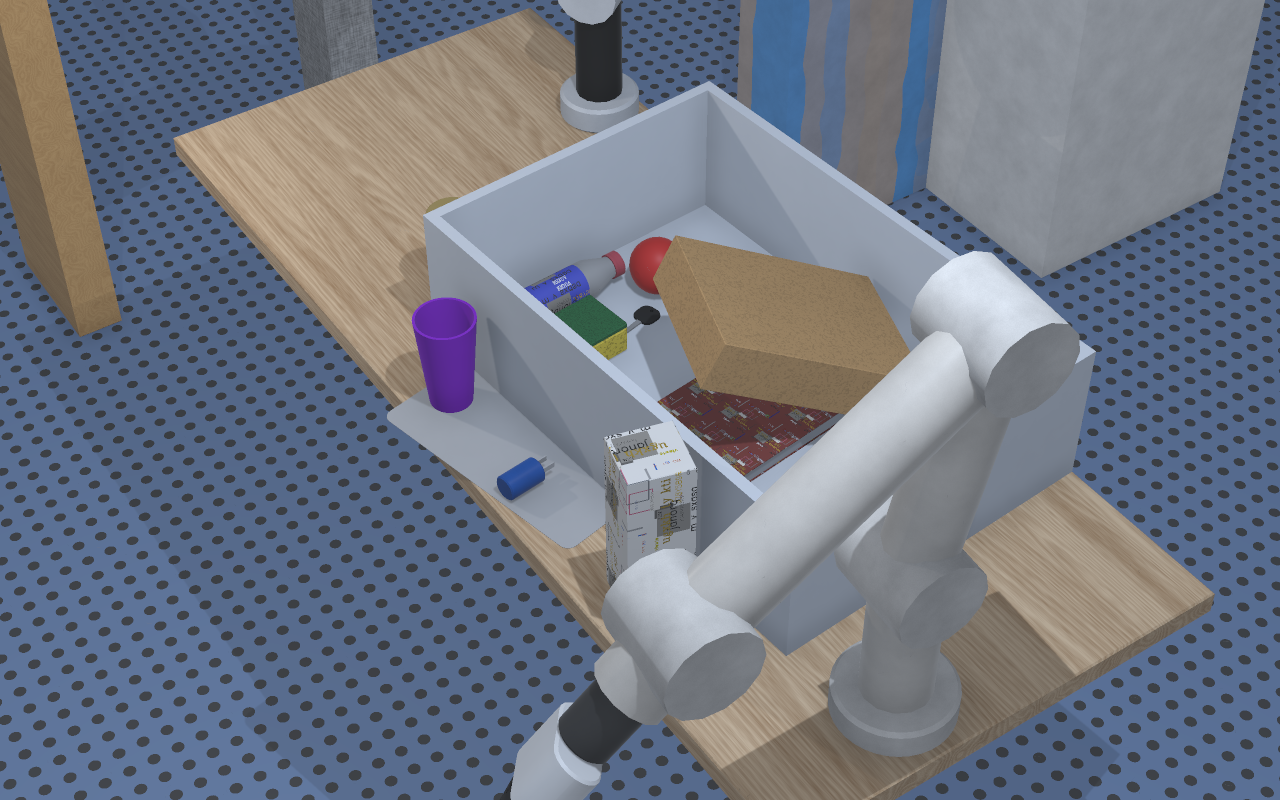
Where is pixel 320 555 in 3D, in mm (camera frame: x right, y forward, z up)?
(-503, 3250, -245)

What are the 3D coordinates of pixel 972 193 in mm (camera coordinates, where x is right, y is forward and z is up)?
(613, 3805, 381)

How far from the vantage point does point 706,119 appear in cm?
240.9

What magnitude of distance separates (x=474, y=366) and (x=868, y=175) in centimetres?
173.7

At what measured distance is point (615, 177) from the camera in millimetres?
2362

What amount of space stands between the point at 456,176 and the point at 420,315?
0.399 meters

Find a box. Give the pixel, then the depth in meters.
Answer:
[777, 326], 2.109 meters

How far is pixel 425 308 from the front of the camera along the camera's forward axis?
2.194m

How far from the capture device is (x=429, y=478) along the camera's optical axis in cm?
337.3

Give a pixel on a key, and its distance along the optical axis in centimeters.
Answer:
(644, 317), 234.1 centimeters

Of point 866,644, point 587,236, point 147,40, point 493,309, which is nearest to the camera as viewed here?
point 866,644

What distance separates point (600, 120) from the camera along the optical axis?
101.97 inches

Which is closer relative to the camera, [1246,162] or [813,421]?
[813,421]

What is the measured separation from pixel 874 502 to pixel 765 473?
536mm

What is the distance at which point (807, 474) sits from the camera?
5.337 ft

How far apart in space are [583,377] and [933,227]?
1.891 m

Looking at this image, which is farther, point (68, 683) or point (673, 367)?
point (68, 683)

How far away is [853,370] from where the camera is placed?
2110mm

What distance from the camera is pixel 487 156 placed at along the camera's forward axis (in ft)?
8.443
